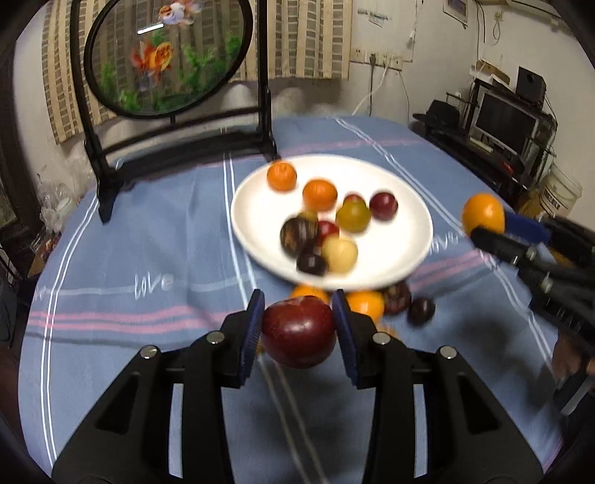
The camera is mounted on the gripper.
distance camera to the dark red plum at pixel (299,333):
3.9 in.
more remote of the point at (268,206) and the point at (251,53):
The point at (251,53).
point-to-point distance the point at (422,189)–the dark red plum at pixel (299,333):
13.8 in.
